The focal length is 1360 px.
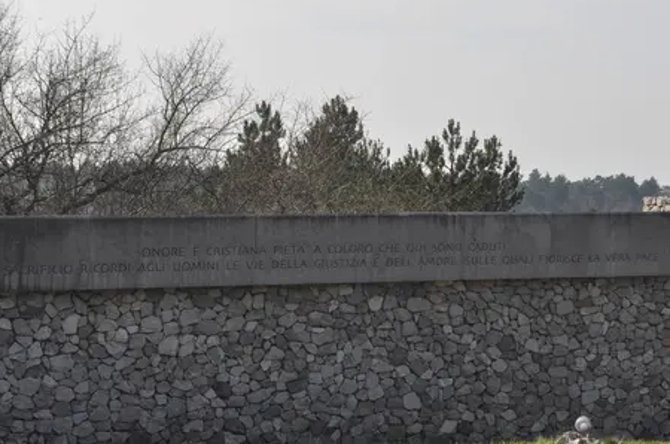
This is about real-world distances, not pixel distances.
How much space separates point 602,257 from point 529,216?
1.14 meters

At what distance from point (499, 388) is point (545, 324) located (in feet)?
3.36

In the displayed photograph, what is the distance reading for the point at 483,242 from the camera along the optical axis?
16665 mm

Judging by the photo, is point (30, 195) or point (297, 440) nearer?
point (297, 440)

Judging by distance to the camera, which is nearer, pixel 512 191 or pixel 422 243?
pixel 422 243

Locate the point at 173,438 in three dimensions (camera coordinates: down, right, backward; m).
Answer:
(2.47, -1.84, -15.49)

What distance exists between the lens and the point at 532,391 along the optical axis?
56.1ft

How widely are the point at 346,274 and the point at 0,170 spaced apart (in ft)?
26.5

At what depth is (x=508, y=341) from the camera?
17.0 m

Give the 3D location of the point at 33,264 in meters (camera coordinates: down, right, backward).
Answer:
(0.46, -3.26, -14.69)

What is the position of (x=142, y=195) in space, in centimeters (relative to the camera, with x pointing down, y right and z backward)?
(-43, -319, -2255)

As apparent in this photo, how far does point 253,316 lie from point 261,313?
0.31 feet

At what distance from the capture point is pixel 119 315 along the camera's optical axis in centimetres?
1529

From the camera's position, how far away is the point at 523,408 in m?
17.1

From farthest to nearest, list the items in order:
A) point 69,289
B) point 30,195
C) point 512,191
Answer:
1. point 512,191
2. point 30,195
3. point 69,289

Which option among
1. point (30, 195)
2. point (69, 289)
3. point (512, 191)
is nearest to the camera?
point (69, 289)

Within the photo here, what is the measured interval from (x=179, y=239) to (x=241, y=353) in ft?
5.16

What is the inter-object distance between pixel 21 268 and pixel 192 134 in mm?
9350

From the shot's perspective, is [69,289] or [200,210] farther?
[200,210]

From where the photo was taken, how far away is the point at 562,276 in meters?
17.1

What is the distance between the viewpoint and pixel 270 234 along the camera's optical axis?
15.7m

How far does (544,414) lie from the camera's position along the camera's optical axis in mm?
17166

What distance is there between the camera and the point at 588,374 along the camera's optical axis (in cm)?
1741
